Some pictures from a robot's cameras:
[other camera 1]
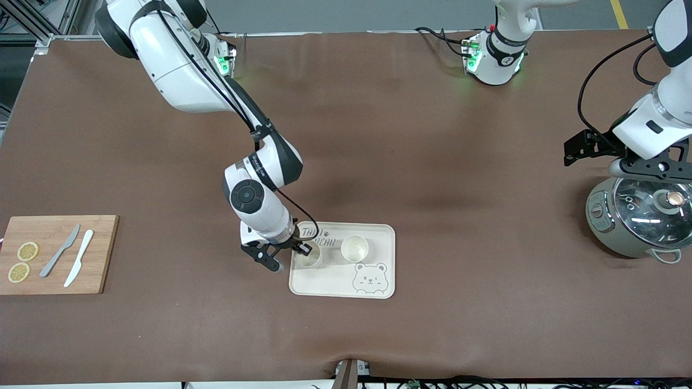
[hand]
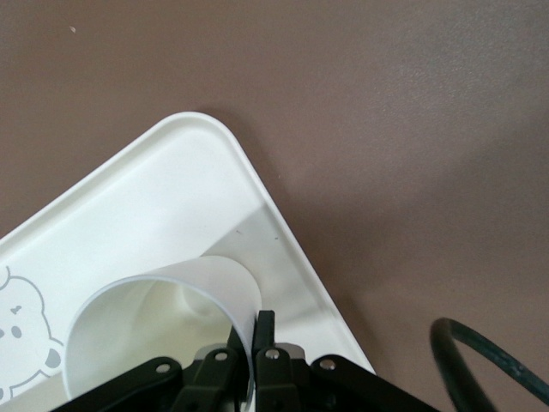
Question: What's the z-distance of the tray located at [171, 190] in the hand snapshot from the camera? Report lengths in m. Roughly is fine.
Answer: 0.21 m.

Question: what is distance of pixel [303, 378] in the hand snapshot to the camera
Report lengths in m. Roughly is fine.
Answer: 0.11 m.

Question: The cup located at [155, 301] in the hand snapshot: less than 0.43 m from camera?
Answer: Yes.

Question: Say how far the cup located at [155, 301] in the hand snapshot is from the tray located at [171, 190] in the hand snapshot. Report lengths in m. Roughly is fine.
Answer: 0.07 m.

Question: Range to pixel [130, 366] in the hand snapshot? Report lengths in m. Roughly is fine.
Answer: 0.16 m.

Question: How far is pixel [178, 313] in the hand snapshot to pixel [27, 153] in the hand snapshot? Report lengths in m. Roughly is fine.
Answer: 0.15 m.

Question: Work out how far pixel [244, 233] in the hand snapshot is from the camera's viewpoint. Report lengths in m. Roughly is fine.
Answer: 0.20 m.

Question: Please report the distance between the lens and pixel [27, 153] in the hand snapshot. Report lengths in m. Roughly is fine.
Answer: 0.23 m.

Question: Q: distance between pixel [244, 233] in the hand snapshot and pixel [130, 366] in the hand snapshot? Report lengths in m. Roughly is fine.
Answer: 0.09 m.

